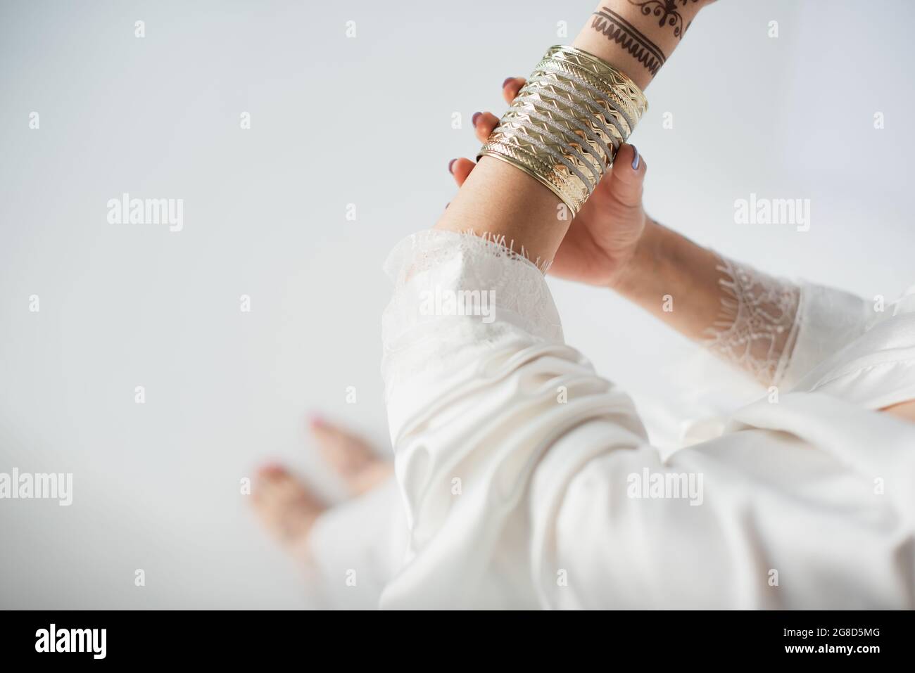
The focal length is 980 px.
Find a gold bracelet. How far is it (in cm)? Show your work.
Pixel: (568, 122)
Endpoints: (528, 174), (612, 66)
Apparent size = √((612 - 528)² + (174 - 66)²) = 137 px
Actual size ≈ 8.5 cm
Depth = focal length · actual size / apparent size = 980 · 8.5 / 137 = 60.8 cm
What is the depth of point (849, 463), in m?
0.47
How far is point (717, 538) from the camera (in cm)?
47.1
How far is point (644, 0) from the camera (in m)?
0.60
